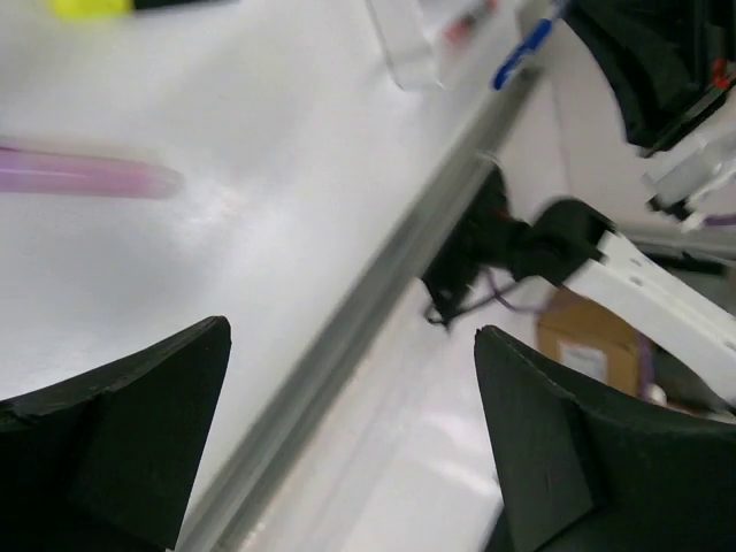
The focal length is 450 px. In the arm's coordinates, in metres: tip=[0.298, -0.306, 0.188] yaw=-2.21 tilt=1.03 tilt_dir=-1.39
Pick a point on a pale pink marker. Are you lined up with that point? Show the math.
Pale pink marker: at (27, 171)
Going straight down, the gripper lands at: (133, 267)
Gap right in the image ≈ -0.049 m
Gap up in the image ≈ 0.054 m
Image right, in the arm's axes = (cos(yaw), sin(yaw)) = (cos(-2.21), sin(-2.21)) = (-0.597, -0.803)
Image up, in the arm's axes = (-sin(yaw), cos(yaw)) = (0.803, -0.597)
Move = gap right × image right + gap up × image up = -0.049 × (-0.597, -0.803) + 0.054 × (0.803, -0.597) = (0.073, 0.007) m
New position = tip + move = (0.298, -0.306) + (0.073, 0.007) = (0.371, -0.299) m
Length of the move = √(0.073² + 0.007²) = 0.073 m
Lined up (within 0.02 m)? 0.073 ≥ 0.02, so no
